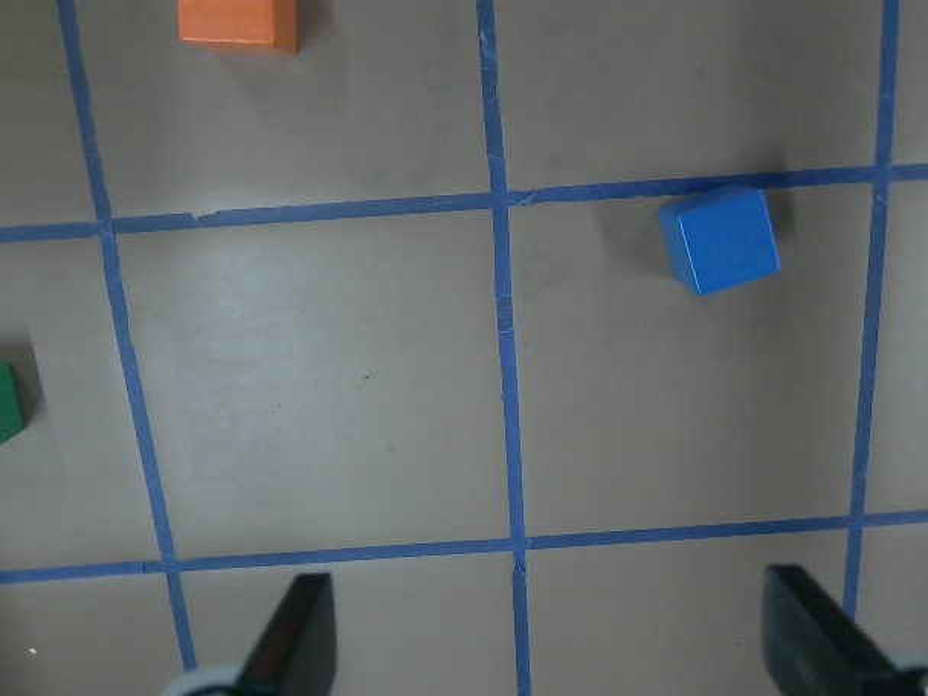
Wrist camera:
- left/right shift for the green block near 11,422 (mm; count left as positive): 324
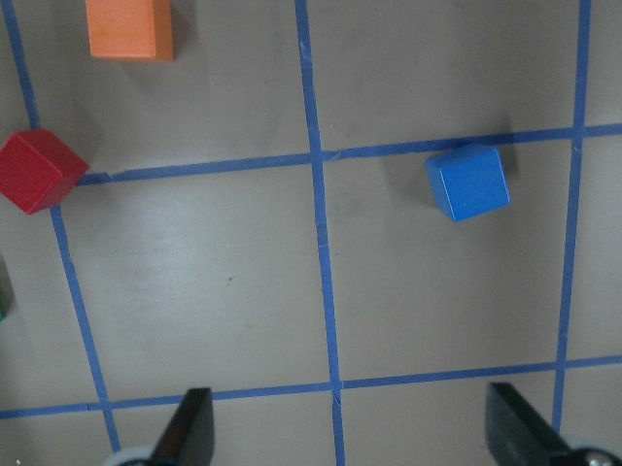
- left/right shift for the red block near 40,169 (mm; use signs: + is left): 232
